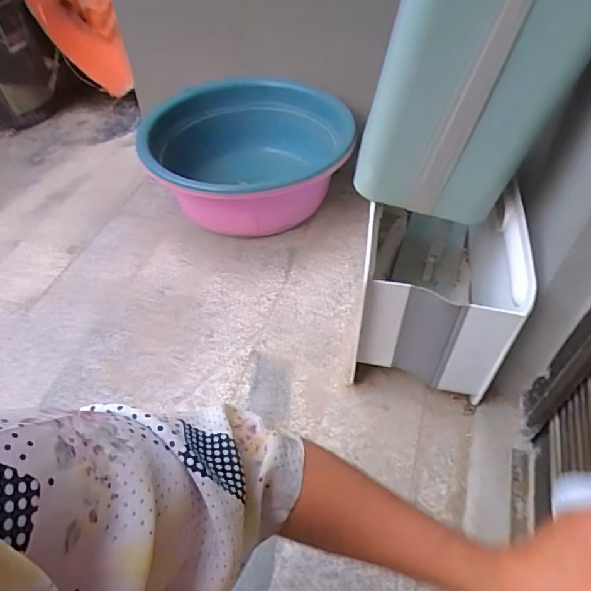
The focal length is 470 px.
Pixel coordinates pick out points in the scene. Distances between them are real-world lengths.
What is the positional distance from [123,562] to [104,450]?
0.174 feet

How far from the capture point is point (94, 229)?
1.041m

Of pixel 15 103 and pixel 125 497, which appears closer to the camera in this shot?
pixel 125 497

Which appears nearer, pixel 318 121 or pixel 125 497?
pixel 125 497

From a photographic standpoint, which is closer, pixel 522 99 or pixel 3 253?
pixel 522 99

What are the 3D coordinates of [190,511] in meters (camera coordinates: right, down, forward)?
(-0.060, 0.125, 0.269)

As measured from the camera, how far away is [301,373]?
2.653 ft

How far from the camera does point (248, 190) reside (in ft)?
2.813

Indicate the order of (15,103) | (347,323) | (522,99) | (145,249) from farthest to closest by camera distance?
(15,103) → (145,249) → (347,323) → (522,99)

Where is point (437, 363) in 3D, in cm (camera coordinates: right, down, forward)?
(20.9, 10.1, 68.8)

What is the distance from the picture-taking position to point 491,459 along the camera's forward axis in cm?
68.8

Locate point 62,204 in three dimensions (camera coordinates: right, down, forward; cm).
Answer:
(-55.3, -21.6, 110.7)

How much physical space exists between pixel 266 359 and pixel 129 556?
1.987 feet

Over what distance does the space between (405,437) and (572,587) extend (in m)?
0.417

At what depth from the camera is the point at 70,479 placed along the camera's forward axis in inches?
8.32

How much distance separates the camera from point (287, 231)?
1.052 meters

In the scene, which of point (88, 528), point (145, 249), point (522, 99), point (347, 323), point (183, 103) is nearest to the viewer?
point (88, 528)

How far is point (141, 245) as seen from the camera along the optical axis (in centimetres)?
102.2

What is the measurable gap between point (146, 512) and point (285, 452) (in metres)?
0.131

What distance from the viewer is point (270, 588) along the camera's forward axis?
58.7 cm

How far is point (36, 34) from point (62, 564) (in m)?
1.900

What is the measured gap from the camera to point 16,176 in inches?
52.23

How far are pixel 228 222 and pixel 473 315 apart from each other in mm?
554
